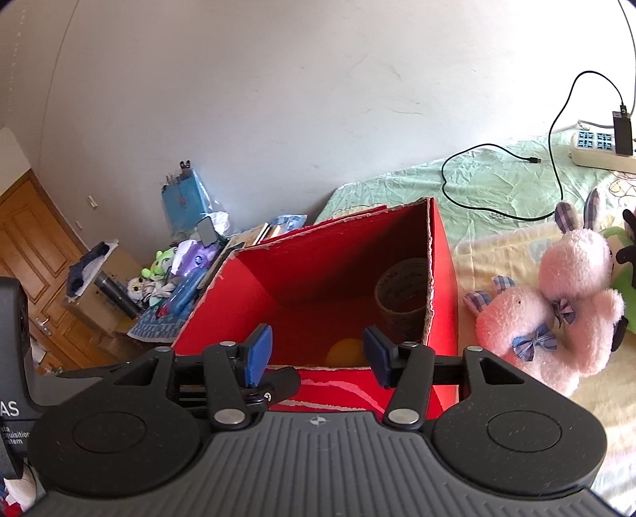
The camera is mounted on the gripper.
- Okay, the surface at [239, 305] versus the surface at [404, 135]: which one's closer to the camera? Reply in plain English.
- I'd say the surface at [239, 305].
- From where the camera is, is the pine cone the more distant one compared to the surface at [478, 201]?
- I can't find the pine cone in this picture.
